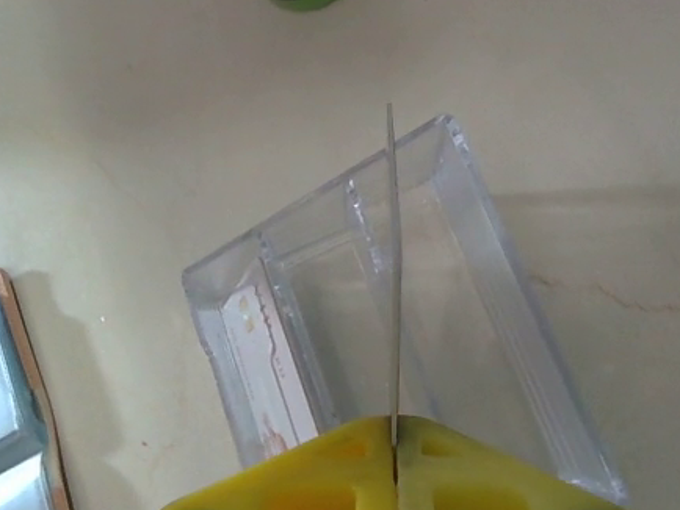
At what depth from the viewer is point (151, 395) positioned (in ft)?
0.826

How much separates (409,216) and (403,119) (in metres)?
0.037

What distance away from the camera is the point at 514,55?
21.5 centimetres

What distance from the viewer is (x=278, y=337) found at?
0.769ft

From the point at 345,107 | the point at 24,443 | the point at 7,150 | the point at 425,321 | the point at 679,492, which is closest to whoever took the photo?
the point at 679,492

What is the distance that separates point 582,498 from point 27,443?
25.0 centimetres

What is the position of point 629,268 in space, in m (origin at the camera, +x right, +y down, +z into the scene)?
(0.093, 0.004, 0.191)

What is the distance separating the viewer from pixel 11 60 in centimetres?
30.9

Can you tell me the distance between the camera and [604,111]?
0.200 meters

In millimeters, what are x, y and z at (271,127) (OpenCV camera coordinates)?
(-27, -51, 248)

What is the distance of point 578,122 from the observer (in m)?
0.203

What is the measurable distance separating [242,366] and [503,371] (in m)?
0.098

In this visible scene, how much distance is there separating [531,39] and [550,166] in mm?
48

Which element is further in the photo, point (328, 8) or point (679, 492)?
point (328, 8)

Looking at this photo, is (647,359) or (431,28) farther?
(431,28)

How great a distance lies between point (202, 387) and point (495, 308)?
116 millimetres

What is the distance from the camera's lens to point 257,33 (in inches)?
10.13

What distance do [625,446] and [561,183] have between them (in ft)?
0.283

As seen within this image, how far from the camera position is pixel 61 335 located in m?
0.273

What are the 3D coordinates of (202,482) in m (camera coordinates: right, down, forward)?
(-0.051, 0.085, 0.238)

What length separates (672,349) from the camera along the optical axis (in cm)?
18.3

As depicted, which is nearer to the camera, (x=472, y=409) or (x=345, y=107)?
(x=472, y=409)

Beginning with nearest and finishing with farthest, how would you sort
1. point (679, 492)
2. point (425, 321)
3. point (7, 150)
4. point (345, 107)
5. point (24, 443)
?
point (679, 492)
point (425, 321)
point (345, 107)
point (24, 443)
point (7, 150)
